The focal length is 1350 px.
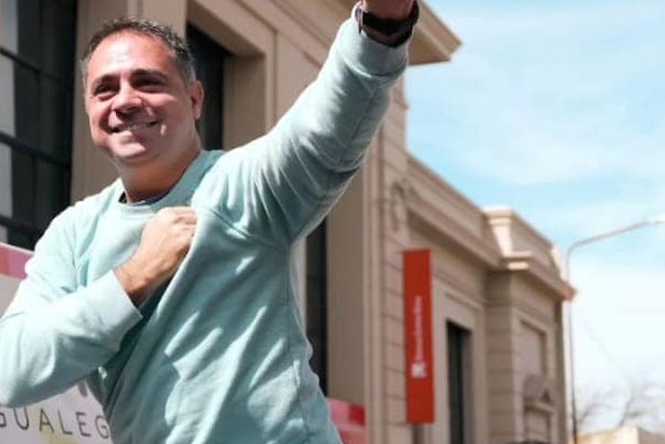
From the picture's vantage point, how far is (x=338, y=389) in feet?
57.7

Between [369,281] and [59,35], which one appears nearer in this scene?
[59,35]

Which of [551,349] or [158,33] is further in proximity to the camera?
[551,349]

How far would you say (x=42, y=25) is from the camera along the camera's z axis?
11989 mm

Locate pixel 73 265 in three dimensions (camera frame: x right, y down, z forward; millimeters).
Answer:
(-530, 89, 2737)

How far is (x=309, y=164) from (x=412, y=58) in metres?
17.6

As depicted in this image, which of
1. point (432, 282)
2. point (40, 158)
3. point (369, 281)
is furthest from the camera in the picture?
point (432, 282)

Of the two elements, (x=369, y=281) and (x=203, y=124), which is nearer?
(x=203, y=124)

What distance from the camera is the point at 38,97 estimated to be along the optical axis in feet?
38.2

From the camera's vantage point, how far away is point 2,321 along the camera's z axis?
2.66 metres

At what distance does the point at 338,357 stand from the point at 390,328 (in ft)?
4.32

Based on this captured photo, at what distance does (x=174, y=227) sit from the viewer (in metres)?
2.48

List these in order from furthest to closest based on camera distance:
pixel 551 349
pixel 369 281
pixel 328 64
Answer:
pixel 551 349
pixel 369 281
pixel 328 64

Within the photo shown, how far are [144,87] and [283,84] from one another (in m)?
13.4

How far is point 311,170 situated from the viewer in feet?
8.12

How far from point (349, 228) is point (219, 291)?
15590mm

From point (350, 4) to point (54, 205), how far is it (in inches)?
279

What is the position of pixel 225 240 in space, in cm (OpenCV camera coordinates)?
(-20, 4, 257)

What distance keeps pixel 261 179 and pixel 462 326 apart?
79.3 feet

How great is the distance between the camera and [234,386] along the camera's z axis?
2.55m

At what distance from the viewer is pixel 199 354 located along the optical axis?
8.37ft

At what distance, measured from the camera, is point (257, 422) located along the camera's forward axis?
101 inches

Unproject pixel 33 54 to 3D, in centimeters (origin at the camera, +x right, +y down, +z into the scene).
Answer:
(-261, -146, 1171)
